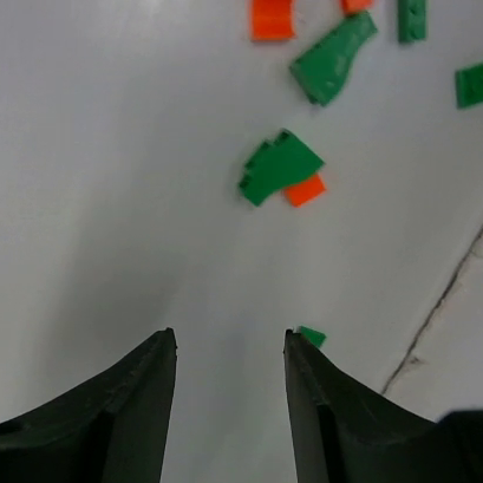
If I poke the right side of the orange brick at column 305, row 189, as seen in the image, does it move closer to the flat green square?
no
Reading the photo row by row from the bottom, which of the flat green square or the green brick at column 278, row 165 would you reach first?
the green brick
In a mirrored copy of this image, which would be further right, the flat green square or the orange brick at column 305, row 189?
the orange brick
